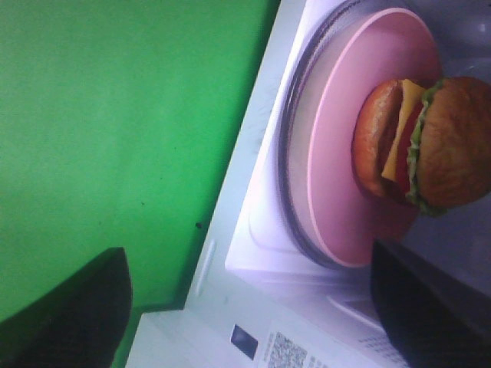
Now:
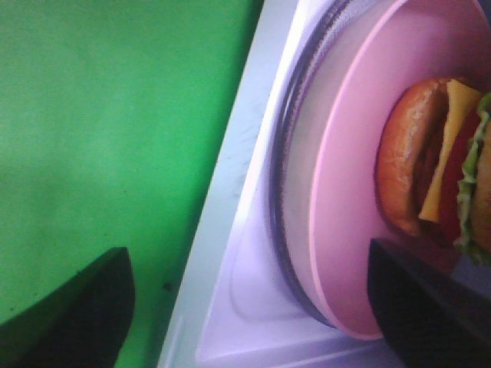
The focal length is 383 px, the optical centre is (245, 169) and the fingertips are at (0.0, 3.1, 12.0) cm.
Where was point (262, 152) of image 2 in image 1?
[274, 122]
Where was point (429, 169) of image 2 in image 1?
[389, 142]
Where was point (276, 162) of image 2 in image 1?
[284, 129]
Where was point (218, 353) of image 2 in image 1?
[239, 266]
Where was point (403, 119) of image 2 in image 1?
[372, 106]
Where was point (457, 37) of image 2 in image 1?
[412, 50]
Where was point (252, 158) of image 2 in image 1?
[267, 126]
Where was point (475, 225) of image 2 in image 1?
[419, 181]
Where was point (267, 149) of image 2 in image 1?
[277, 120]
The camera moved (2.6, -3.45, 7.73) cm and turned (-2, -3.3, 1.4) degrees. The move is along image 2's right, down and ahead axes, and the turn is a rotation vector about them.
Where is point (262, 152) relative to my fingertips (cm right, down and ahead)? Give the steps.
Match in image 1: (274, 122)
Lens distortion: small
Without the rotation = (274, 122) rotated by (2, 3.3, -1.4) degrees = (295, 107)
Shift in y = 107 - 152 = -45 px
Pixels from centre = 107 - 169 = -62 px
Depth = (focal length * move down - pixels from centre * move ahead) / shift = (383 * (-3.45) - (-62) * 7.73) / (-45) = (-1321.35 - (-479.26)) / (-45) = -842.09 / (-45) = 18.7 cm
Right of the camera = (x - centre x) * depth / focal length = (262 - 245) * 18.7 / 383 = 0.8 cm
Down from the camera = (y - centre y) * depth / focal length = (152 - 169) * 18.7 / 383 = -0.8 cm
Offset = (right, down, depth) - fingertips = (0.8, -0.8, 18.7) - (0.0, 3.1, 12.0) = (0.8, -3.9, 6.7) cm
If I closed now, would that point be between the fingertips? no
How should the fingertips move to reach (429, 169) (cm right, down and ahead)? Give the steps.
Match in image 1: (389, 142)
Lens distortion: small
Without the rotation = (389, 142) rotated by (2, 3.3, -1.4) degrees = (414, 124)
Shift in y = 124 - 169 = -45 px
Pixels from centre = 124 - 169 = -45 px
Depth = (focal length * move down - pixels from centre * move ahead) / shift = (383 * (-3.45) - (-45) * 7.73) / (-45) = (-1321.35 - (-347.85)) / (-45) = -973.5 / (-45) = 21.6 cm
Right of the camera ~ 10.2 cm
Down from the camera ~ 0.0 cm
Offset = (right, down, depth) - fingertips = (10.2, 0.0, 21.6) - (0.0, 3.1, 12.0) = (10.2, -3.1, 9.6) cm
If I closed now, would that point be between the fingertips? no
